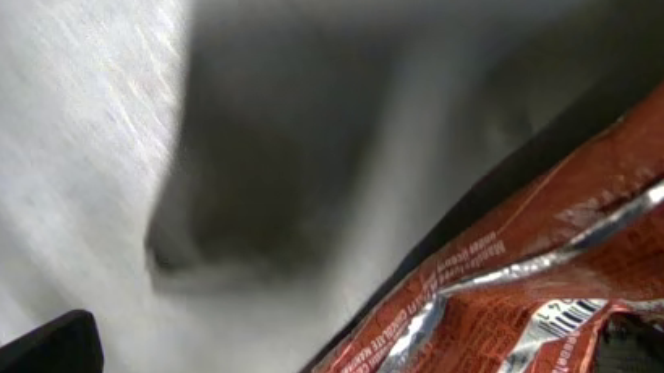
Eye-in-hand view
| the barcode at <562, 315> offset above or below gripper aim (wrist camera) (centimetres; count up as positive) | 0.7 |
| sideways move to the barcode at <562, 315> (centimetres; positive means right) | 3.9 |
